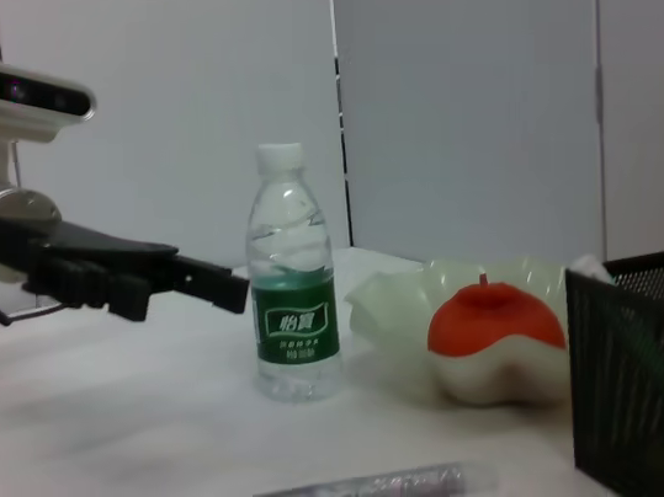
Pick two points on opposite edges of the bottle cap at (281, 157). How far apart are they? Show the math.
Physical size ≈ 3.0 cm
Opposite edges: (258, 159), (302, 157)
Size in the image = √((302 − 258)² + (159 − 157)²) = 44 px
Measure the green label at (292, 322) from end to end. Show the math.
Physical size ≈ 5.5 cm
Opposite edges: (257, 326), (335, 318)
Size in the image = √((335 − 257)² + (326 − 318)²) = 78 px
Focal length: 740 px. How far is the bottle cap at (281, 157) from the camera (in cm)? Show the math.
Distance = focal length × physical size ÷ size in the image = 740 × 3.0 ÷ 44 = 50.5 cm
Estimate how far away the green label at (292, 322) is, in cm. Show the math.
Distance = focal length × physical size ÷ size in the image = 740 × 5.5 ÷ 78 = 52.2 cm
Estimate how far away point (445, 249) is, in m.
0.854
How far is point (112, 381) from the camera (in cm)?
59.3
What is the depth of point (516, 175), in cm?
74.0
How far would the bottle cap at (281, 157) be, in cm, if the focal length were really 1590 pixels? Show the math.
Distance = focal length × physical size ÷ size in the image = 1590 × 3.0 ÷ 44 = 108.4 cm
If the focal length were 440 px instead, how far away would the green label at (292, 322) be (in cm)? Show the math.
Distance = focal length × physical size ÷ size in the image = 440 × 5.5 ÷ 78 = 31.0 cm
